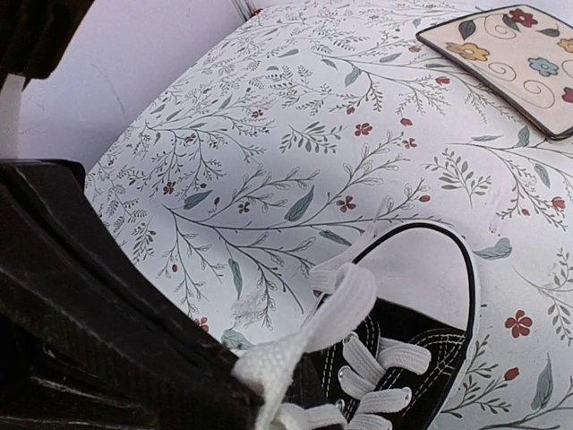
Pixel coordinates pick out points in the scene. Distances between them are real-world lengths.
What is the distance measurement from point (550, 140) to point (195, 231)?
0.32m

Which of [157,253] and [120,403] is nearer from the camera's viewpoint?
[120,403]

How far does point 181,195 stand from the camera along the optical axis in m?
0.30

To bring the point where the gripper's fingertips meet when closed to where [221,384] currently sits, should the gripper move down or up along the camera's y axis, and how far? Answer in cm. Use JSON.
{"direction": "up", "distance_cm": 2.7}

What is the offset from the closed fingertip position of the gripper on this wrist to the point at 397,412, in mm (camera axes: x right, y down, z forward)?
(43, 29, 7)

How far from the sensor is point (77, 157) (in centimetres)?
47.0

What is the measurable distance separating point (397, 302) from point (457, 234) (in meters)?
0.08

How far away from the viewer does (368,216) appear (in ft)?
0.69

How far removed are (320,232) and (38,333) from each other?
194 mm

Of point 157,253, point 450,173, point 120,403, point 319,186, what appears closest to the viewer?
point 120,403

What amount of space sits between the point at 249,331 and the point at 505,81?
11.89 inches

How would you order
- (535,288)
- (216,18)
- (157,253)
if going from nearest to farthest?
(535,288), (157,253), (216,18)

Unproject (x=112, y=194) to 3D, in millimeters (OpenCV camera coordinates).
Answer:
(-231, -24, 357)

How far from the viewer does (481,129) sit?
212mm

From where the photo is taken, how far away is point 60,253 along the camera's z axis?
43 millimetres

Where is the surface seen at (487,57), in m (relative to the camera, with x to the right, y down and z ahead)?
(0.207, -0.161, 0.242)

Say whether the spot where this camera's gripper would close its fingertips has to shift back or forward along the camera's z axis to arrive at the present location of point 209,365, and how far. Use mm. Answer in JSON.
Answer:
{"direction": "back", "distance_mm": 49}

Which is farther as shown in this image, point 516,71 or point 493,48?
point 493,48

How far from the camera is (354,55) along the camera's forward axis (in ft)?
1.09

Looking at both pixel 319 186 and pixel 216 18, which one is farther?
pixel 216 18

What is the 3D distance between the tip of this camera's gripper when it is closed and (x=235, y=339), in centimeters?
11.2

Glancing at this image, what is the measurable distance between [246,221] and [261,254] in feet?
0.12

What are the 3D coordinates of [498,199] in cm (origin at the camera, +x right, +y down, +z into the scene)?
(14.6, -1.0, 17.8)

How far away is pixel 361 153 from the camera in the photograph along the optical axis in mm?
244

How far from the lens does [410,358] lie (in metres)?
0.11

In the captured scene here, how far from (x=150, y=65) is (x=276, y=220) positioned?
48.0 centimetres

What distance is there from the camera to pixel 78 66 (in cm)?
40.6
